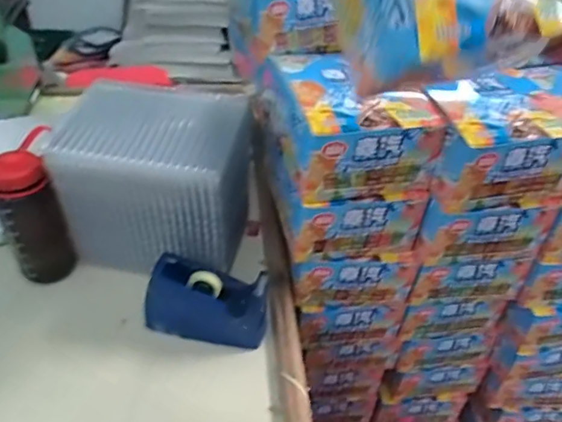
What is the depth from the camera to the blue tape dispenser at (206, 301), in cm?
54.6
